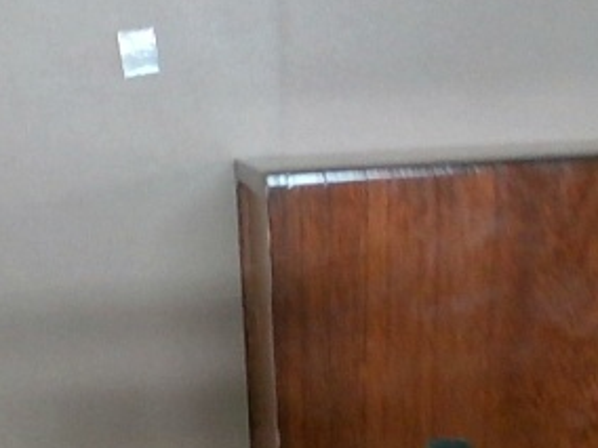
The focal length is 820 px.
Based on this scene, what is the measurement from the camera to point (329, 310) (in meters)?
0.347

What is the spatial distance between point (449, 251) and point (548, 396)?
7.7 centimetres

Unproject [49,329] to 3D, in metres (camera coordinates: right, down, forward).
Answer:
(-0.169, 0.071, 0.537)

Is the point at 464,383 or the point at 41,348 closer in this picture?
the point at 464,383

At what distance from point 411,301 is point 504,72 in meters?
0.268

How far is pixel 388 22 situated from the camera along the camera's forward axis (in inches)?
21.72

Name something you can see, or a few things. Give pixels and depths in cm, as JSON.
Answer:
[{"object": "box", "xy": [563, 381], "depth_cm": 36.6}]

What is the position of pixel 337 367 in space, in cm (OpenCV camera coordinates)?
(1.5, 6.0, 35.0)

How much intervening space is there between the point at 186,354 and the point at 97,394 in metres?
0.066

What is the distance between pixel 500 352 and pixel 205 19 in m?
0.295

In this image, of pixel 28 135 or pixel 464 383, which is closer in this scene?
pixel 464 383

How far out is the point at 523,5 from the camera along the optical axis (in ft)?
1.849

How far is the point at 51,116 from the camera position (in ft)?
1.721

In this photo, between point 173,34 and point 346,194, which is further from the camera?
point 173,34

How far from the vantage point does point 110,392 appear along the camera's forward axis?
547 mm

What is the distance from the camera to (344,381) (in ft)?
1.151

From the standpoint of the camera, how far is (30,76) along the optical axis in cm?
52.0

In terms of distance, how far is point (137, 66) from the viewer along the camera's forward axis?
1.737 feet
